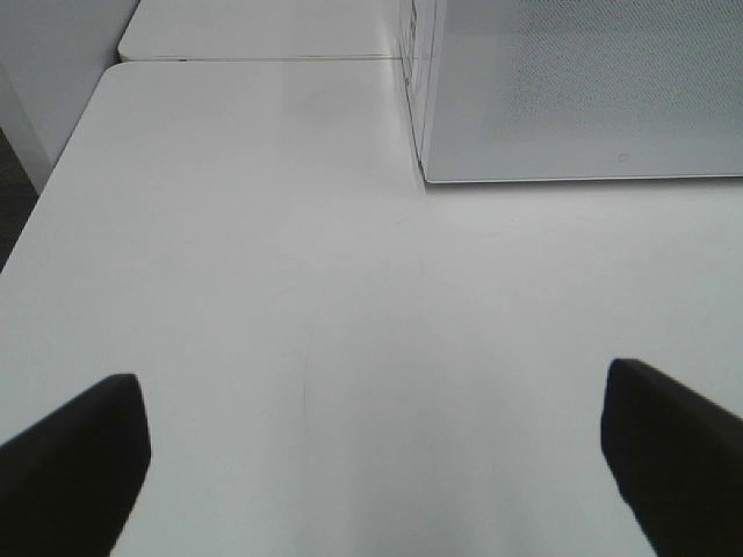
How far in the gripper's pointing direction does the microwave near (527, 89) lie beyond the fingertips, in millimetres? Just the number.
370
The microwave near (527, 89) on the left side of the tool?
No
